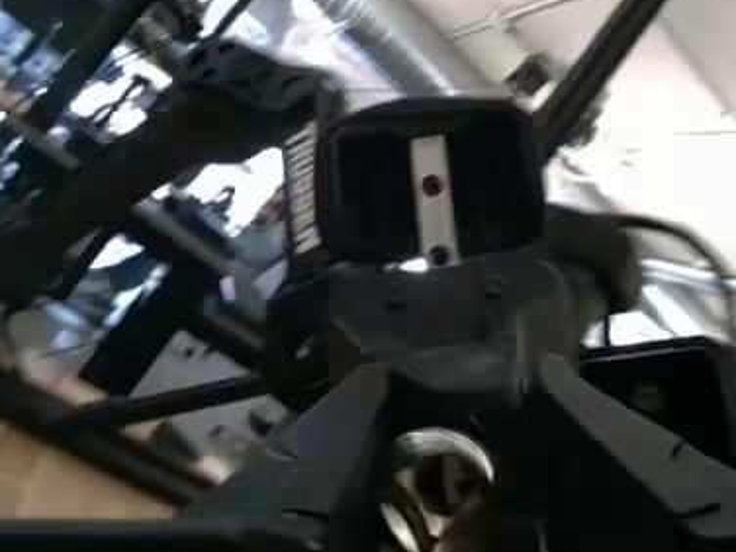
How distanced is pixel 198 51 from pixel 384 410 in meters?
0.414

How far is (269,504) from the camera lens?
6.0cm

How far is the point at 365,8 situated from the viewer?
424.0 centimetres

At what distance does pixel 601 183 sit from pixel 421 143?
4.667m

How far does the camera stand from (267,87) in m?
0.410

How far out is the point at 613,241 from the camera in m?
0.245

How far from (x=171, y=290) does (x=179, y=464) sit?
1.611ft

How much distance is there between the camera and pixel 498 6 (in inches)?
150.98

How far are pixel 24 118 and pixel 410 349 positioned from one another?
3.729 feet

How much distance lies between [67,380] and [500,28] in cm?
388.6

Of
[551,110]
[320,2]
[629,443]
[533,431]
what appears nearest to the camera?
[629,443]

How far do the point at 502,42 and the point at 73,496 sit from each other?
162.33 inches

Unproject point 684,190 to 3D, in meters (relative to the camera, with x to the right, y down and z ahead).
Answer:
(2.002, -0.539, 3.916)

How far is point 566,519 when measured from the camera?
0.269 feet

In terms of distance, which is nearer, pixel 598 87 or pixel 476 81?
pixel 598 87

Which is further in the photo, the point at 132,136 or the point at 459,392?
the point at 132,136

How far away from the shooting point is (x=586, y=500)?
0.076m

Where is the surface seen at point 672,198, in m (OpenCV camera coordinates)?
(1.995, -0.507, 4.058)

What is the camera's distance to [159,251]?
1.115m

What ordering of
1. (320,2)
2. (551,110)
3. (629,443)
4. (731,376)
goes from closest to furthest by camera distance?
(629,443) < (731,376) < (551,110) < (320,2)

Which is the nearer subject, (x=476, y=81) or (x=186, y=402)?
(x=186, y=402)

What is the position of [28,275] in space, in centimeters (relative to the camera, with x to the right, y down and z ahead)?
(-28.9, -0.1, 55.3)

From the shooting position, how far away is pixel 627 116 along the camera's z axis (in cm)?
375.4
